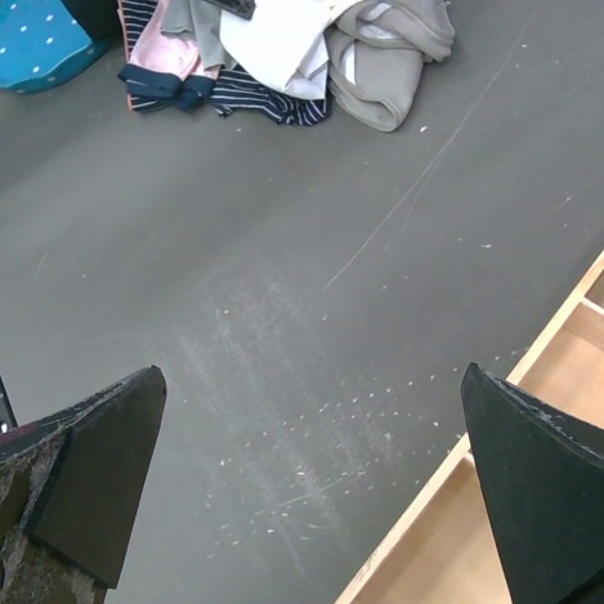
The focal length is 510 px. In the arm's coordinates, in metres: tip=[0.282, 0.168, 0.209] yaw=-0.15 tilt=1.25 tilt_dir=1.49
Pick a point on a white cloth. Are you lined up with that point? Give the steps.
White cloth: at (278, 45)
Spot straight below the gripper: (380, 450)
Error right in the image: about -0.062 m
Error up in the image: about 0.306 m
Image right, in the arm's axes = (cos(yaw), sin(yaw)) = (cos(-0.15), sin(-0.15)) = (0.989, -0.149)
Image up, in the arm's axes = (-sin(yaw), cos(yaw)) = (0.149, 0.989)
Move = error right * image right + error up * image up = -0.062 * (0.989, -0.149) + 0.306 * (0.149, 0.989) = (-0.016, 0.312) m
New position = tip + move = (0.282, 0.168) + (-0.016, 0.312) = (0.266, 0.480) m
Distance to move = sqrt((-0.016)^2 + 0.312^2) = 0.312 m
Lined up (within 0.02 m)? 0.312 >= 0.02, so no
